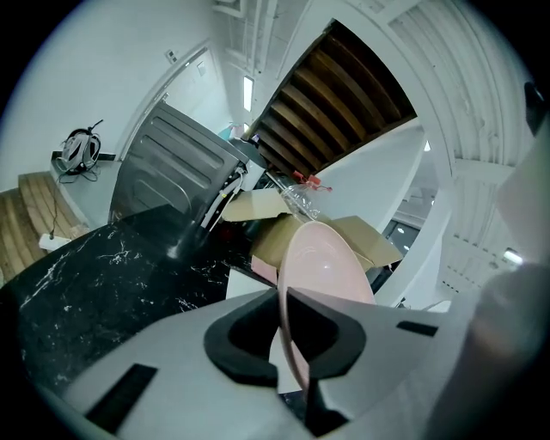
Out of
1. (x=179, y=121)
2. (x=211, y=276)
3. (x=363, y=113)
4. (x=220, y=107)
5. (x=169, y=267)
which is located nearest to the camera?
(x=169, y=267)

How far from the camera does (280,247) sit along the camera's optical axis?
50.8cm

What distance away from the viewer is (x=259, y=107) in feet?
8.474

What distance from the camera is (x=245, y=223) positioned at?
4.555 ft

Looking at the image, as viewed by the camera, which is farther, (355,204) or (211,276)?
(355,204)

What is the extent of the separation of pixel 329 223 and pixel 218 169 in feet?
2.942

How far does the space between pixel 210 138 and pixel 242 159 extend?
0.159 m

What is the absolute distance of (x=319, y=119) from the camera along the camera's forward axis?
4.454ft

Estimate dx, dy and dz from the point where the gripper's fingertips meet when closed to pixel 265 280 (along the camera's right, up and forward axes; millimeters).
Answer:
(-47, -137, 295)

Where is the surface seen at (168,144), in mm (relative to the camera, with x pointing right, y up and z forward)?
(-449, 324, 400)

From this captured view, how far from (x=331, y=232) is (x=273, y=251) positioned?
0.351 metres

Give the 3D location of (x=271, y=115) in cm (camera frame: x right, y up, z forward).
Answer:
(-8.6, 158.9, 160.9)

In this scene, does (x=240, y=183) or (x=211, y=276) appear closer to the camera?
(x=211, y=276)

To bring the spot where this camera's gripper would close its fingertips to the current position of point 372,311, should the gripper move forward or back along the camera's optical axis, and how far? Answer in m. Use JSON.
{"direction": "back", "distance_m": 0.057}

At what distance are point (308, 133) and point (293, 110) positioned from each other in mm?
379

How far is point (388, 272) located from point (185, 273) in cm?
197.4

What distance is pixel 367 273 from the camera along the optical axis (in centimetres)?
110.2

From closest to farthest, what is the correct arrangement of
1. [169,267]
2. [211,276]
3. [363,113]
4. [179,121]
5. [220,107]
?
1. [169,267]
2. [211,276]
3. [179,121]
4. [363,113]
5. [220,107]

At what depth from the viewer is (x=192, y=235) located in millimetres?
344

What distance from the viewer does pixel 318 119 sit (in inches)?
53.28

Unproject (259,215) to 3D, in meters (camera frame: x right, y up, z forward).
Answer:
(-0.058, 0.025, 0.445)

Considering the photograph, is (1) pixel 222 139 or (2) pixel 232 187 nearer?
(1) pixel 222 139

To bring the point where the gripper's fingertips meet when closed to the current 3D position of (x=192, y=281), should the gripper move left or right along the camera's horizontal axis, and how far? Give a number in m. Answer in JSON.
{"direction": "left", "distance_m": 0.174}

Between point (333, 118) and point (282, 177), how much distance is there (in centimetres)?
104.4

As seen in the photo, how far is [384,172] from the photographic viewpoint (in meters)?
1.051

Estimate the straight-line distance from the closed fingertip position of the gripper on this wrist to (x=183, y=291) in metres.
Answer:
0.200

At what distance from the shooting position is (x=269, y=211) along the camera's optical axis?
1.525 ft
